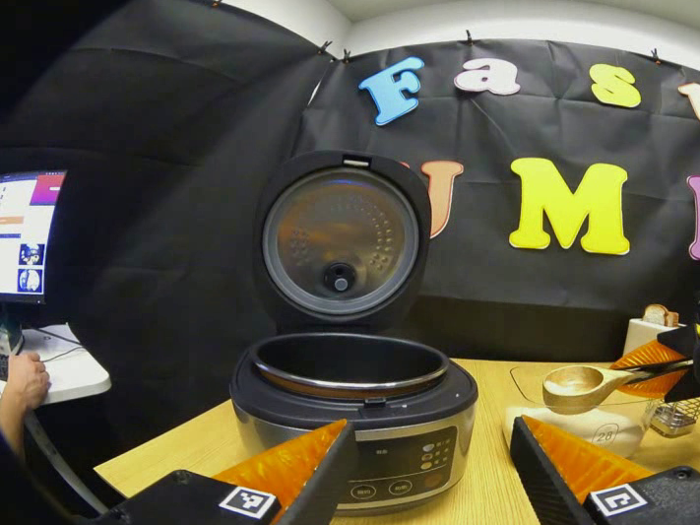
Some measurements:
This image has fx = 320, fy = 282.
Of the open rice cooker at pixel x=354, y=398 and the spot at x=190, y=236, is the latter farther from the camera? Reply YES or NO.
YES.
What's the distance to the rice container at pixel x=599, y=425 from the camera position? Reply in plain English.
The depth is 195 mm.
Tell me if the spot at x=375, y=494 is farther away than the spot at x=630, y=285. Reply YES or NO.
NO.
Not the pixel distance, the real one: how far is the spot at x=196, y=413 from the open rice cooker at pixel x=354, y=398? Reply in plain English.
They're about 827 mm apart.
Which is further into the scene, the spot at x=536, y=101 or the spot at x=227, y=115? Reply in plain English.
My answer is the spot at x=227, y=115.
Is distance camera to the spot at x=440, y=187 smaller than 490 mm? Reply YES or NO.
NO.
How much distance lies between the rice container at pixel x=599, y=425 and the spot at x=536, y=101, point to point? Reply in plain English.
About 893 mm.
the depth at the spot at x=196, y=413? Reply in plain English.
I'd say 745 mm.
